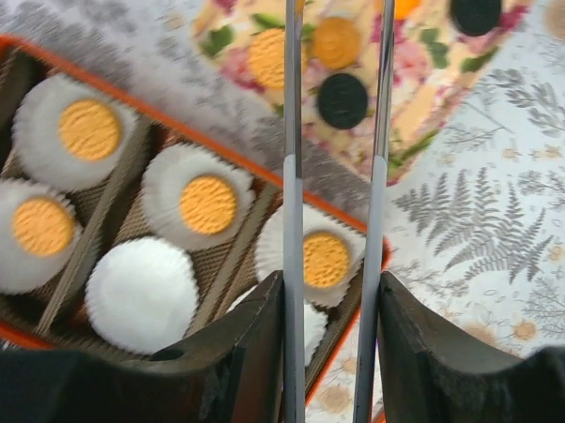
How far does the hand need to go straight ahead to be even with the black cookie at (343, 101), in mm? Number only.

216

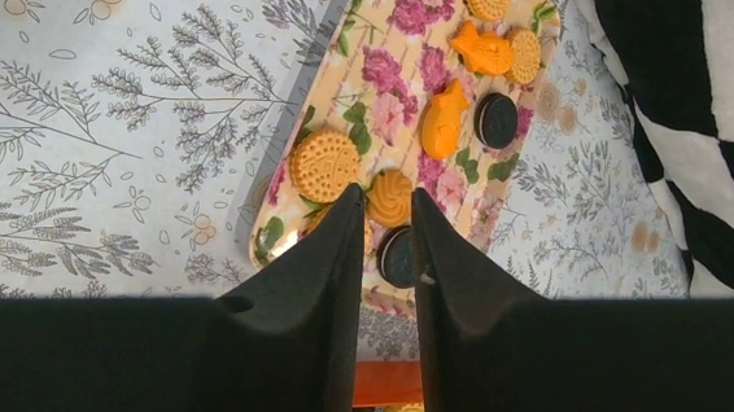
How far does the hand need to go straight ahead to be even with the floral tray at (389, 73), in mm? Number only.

205

